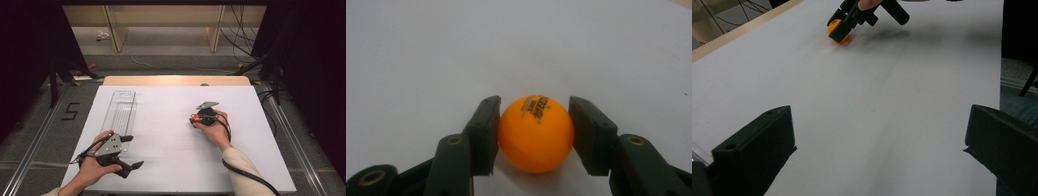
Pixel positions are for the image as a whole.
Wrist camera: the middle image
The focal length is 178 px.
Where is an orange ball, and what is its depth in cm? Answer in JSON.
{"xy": [535, 135], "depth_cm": 6.8}
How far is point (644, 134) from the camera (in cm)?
12.1
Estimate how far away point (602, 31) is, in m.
0.168
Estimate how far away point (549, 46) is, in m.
0.156
